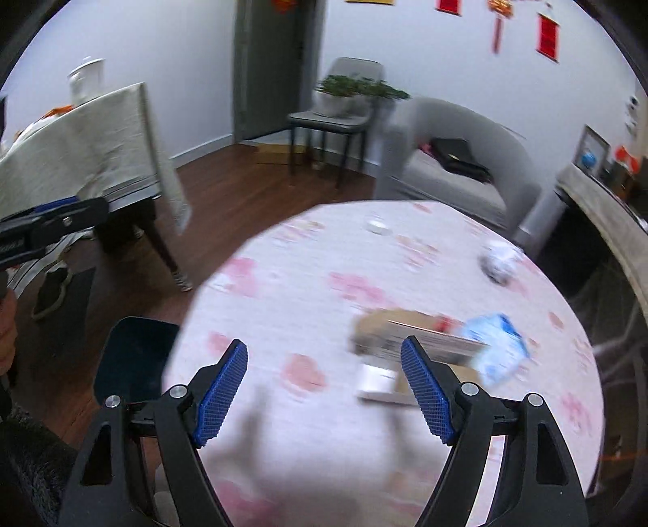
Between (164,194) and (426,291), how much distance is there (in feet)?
2.01

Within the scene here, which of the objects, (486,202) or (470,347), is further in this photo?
(486,202)

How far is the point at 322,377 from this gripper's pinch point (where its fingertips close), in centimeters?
4.8

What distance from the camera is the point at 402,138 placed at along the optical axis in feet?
2.67

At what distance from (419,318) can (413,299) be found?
0.06 metres

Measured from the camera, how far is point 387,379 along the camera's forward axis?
16.2cm

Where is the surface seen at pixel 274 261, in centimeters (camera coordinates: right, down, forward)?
(-4.6, -1.2, 23.5)

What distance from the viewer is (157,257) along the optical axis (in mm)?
928

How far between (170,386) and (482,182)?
1.27m

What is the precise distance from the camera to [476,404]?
0.06 m

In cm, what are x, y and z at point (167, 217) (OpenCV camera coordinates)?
(-84.3, -30.3, 113.3)

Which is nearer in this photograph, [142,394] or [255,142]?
[142,394]

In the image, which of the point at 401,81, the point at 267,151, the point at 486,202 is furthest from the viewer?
the point at 267,151

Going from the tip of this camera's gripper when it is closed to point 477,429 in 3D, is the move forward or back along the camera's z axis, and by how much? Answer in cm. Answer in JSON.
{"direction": "back", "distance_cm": 7.9}

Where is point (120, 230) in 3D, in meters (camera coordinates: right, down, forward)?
(-0.994, -0.215, 0.906)

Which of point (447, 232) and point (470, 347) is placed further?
point (447, 232)

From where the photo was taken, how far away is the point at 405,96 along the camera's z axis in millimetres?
1048

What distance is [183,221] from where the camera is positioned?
57.7 centimetres

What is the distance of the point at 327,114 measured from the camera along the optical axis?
116.3 cm

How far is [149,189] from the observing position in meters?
0.45

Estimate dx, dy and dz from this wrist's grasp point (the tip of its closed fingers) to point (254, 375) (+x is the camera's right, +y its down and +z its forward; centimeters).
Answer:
(-4.9, 3.4, 2.8)

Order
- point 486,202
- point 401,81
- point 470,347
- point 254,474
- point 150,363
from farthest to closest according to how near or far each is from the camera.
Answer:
point 401,81 → point 486,202 → point 150,363 → point 470,347 → point 254,474

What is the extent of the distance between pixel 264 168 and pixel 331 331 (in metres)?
1.66

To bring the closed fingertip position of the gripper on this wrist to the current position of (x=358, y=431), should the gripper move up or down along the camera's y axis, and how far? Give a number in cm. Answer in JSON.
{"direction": "down", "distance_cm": 6.5}

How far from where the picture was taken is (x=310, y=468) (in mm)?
117

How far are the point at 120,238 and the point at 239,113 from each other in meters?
1.60

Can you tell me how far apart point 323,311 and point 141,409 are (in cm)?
15.6
